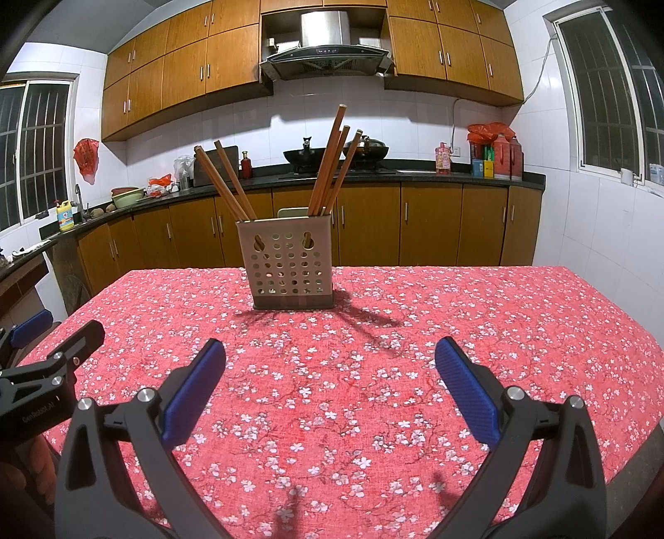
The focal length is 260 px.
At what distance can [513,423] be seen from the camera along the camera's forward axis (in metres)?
0.049

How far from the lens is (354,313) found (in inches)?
14.63

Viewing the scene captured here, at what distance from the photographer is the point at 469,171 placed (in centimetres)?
183.6

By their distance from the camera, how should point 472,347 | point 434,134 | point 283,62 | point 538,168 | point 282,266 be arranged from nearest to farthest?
point 472,347, point 282,266, point 283,62, point 538,168, point 434,134

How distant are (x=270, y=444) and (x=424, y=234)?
1.524 metres

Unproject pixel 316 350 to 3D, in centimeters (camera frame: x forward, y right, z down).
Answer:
(30.1, -1.7, 9.7)

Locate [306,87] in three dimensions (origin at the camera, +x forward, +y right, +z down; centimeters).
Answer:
(163.2, -19.1, -144.5)

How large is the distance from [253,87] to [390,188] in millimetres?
1218

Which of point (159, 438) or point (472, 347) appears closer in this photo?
point (159, 438)

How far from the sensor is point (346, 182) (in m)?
1.401

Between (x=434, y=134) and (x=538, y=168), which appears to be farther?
(x=434, y=134)

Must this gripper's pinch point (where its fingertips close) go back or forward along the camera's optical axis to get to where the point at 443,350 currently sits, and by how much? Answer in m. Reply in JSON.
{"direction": "back", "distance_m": 0.027}

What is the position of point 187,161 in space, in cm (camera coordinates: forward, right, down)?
(175.3, -120.5, -91.6)

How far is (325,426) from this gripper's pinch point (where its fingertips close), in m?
0.126

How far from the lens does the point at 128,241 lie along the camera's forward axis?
1.424 meters

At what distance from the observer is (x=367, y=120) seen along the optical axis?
1.733 m

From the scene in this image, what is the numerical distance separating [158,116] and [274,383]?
225.5 centimetres

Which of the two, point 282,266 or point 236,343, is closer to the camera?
point 236,343

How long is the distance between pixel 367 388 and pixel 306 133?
1961 millimetres

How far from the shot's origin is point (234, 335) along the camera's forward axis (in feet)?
1.078

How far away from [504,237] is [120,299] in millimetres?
2033

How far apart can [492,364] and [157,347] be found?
442mm

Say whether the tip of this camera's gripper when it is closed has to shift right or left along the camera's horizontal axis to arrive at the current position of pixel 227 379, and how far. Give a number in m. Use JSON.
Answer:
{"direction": "left", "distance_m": 0.118}

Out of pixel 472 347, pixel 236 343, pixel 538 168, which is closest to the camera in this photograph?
pixel 472 347

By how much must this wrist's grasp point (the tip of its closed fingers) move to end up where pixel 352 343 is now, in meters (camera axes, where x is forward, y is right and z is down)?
(0.179, 0.026, 0.055)

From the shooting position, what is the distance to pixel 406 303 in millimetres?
390

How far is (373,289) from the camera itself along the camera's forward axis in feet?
1.438
